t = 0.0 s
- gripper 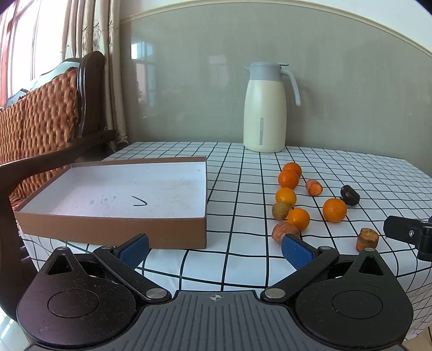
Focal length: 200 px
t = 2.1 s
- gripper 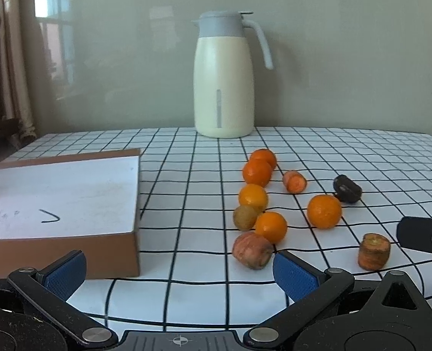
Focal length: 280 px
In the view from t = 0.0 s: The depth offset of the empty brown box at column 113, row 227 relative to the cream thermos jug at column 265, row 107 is -313 millimetres.
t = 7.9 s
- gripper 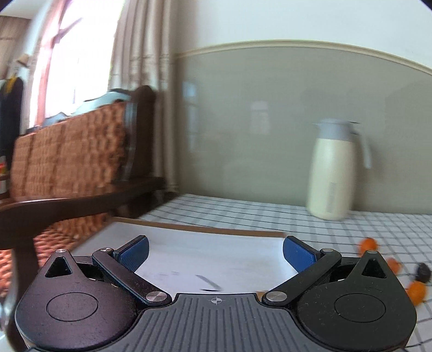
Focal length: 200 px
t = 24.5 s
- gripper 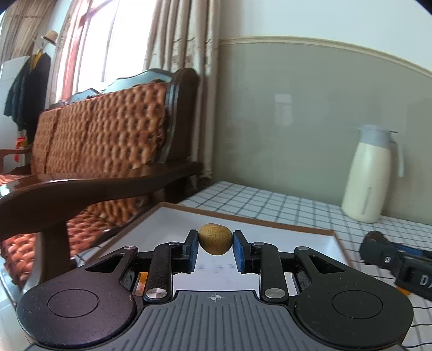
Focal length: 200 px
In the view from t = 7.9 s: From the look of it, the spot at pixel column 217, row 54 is 674 millimetres from the camera.
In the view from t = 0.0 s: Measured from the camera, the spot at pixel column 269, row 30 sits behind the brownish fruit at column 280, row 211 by 256 millimetres.
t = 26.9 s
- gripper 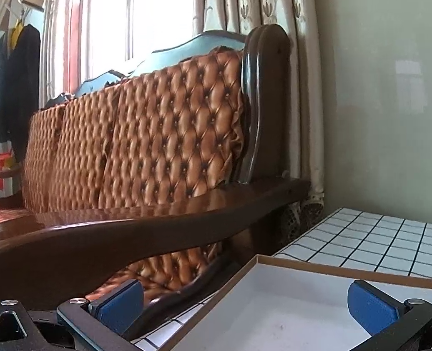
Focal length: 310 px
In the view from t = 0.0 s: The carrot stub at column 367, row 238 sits 199 millimetres from the camera.
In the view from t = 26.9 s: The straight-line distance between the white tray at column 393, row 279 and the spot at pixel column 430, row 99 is 443 millimetres.
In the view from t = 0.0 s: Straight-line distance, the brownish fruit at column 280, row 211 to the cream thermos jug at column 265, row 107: 365 millimetres.
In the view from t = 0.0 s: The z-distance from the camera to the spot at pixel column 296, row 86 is 503 millimetres.
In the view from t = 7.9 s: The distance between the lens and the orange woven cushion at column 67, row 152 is 741 millimetres.
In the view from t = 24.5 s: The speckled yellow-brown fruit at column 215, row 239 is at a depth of 136 millimetres.
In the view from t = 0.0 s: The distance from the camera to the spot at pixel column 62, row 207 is 310 millimetres.
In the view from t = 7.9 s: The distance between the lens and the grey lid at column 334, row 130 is 466 millimetres.
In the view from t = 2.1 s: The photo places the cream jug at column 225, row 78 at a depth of 557 millimetres.
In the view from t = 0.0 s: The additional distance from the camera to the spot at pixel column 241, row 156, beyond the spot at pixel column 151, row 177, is 153 millimetres.
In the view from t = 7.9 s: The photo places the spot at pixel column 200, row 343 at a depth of 39 millimetres.
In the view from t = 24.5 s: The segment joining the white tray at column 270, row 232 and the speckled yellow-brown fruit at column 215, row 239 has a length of 230 millimetres.
